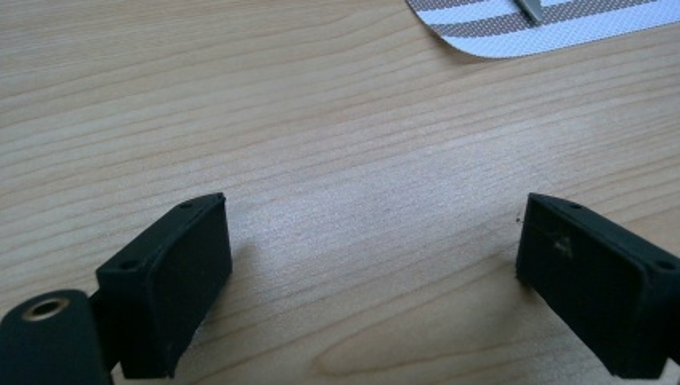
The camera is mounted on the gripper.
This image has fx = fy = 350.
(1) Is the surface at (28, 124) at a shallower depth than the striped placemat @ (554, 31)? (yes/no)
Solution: Yes.
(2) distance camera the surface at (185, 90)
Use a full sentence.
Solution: The range from the camera to the surface at (185, 90) is 13.4 centimeters.
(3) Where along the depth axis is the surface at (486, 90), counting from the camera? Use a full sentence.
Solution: Relative to the camera, the surface at (486, 90) sits at a depth of 13.4 centimeters.
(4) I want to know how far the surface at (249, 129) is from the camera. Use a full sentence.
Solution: From the lens, the surface at (249, 129) is about 12.5 centimeters away.
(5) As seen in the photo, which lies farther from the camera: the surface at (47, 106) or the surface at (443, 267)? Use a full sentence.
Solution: Of the surface at (47, 106) and the surface at (443, 267), the more distant from the viewpoint is the surface at (47, 106).
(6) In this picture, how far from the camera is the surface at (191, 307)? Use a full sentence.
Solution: The camera sees the surface at (191, 307) at a depth of 7.2 centimeters.
